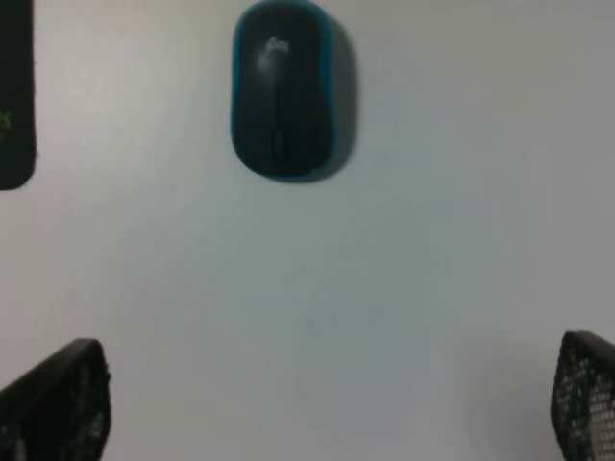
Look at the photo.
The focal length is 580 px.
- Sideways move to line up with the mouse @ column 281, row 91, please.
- Left 0.6 in
